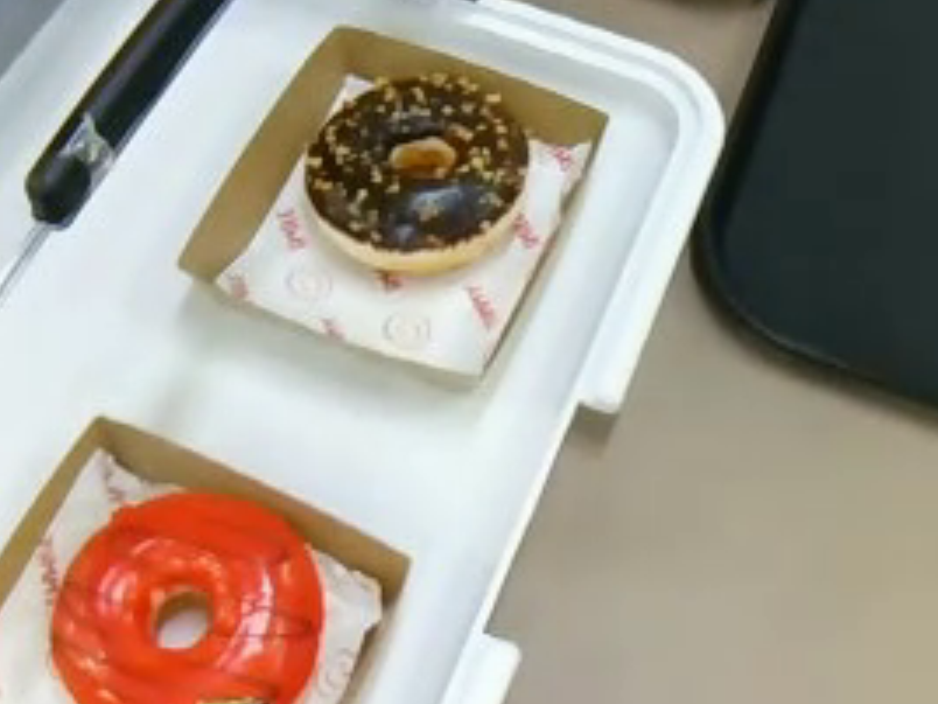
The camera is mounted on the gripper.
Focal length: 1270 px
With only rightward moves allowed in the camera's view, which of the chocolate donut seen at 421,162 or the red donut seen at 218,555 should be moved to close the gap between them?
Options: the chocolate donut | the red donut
the red donut
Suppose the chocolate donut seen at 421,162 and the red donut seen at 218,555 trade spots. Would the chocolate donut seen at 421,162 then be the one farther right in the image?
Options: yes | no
no
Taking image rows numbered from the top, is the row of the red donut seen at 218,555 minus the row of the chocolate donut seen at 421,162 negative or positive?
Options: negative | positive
positive
